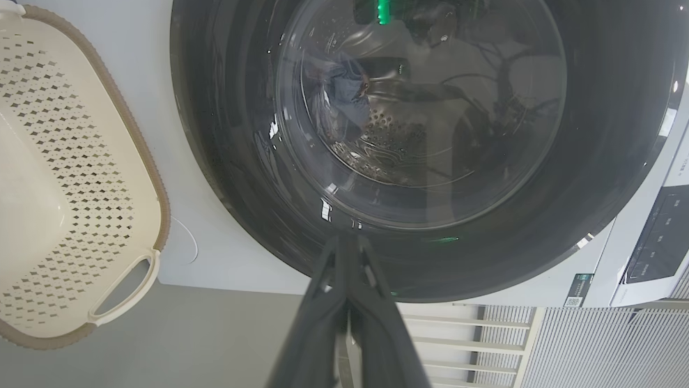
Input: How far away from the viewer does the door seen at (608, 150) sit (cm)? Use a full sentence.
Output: By my estimate, the door seen at (608, 150) is 29.8 cm from the camera.
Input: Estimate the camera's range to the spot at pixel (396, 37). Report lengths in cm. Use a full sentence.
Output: Seen from the camera, the spot at pixel (396, 37) lies at a depth of 34.1 cm.
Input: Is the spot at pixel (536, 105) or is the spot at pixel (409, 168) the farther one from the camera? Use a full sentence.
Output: Checking the spot at pixel (536, 105) against the spot at pixel (409, 168), the farther from the camera turns out to be the spot at pixel (409, 168).
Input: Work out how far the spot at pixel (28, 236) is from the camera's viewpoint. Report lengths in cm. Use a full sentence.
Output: The range from the camera to the spot at pixel (28, 236) is 41.9 cm.
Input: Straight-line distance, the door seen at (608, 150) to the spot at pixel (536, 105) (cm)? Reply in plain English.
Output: Straight-line distance, the door seen at (608, 150) to the spot at pixel (536, 105): 7.6 cm.
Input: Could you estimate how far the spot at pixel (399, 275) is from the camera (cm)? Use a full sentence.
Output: Looking through the camera, the spot at pixel (399, 275) is about 41.4 cm away.
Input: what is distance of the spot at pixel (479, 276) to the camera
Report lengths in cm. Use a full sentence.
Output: The distance from the camera to the spot at pixel (479, 276) is 39.5 cm.
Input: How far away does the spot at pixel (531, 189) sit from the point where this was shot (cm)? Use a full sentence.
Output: From where the picture was taken, the spot at pixel (531, 189) is about 34.9 cm away.
